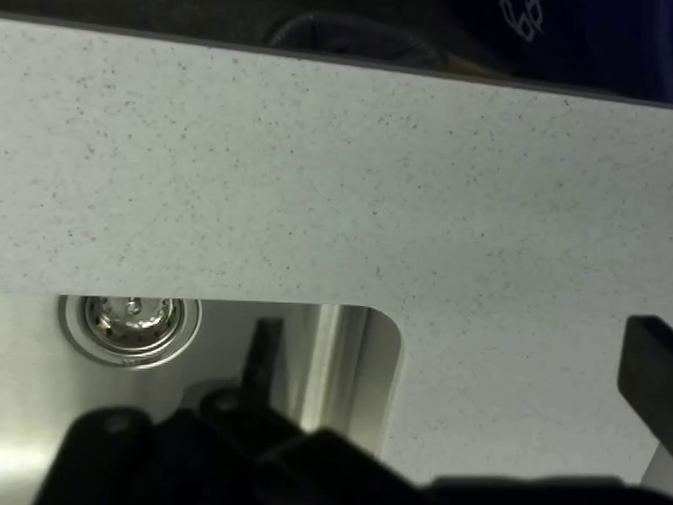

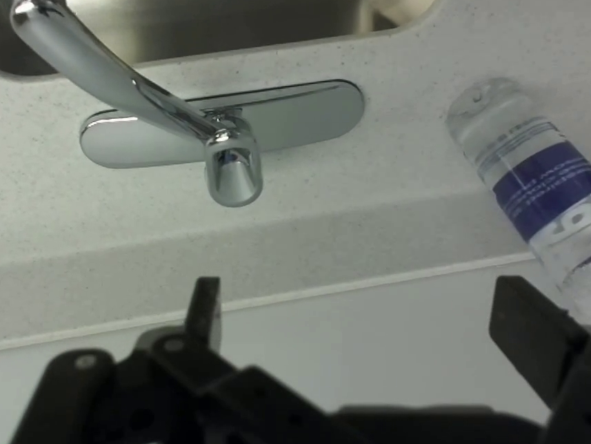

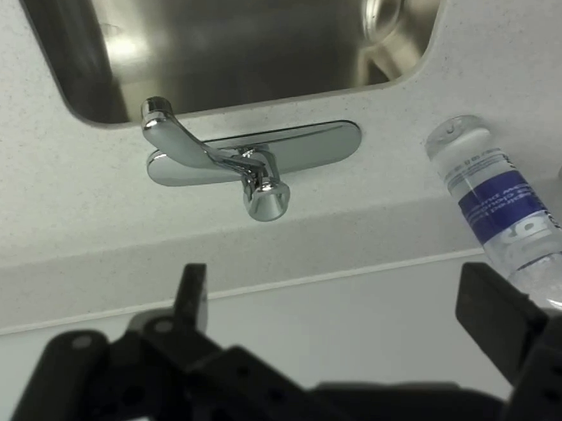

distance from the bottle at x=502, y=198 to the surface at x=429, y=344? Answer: about 19.0 centimeters
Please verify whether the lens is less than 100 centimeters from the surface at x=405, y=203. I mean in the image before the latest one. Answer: yes
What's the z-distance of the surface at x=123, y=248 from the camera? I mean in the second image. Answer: about 54.0 centimeters
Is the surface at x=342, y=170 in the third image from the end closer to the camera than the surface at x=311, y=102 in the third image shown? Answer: yes
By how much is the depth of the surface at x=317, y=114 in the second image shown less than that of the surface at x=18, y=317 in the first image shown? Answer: 7.7 centimeters
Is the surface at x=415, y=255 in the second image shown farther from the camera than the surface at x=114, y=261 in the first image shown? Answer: yes
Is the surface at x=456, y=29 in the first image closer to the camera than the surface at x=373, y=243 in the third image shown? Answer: no
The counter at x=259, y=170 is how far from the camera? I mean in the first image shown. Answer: about 36.3 centimeters
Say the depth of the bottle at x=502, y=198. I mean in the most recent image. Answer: about 53.8 centimeters
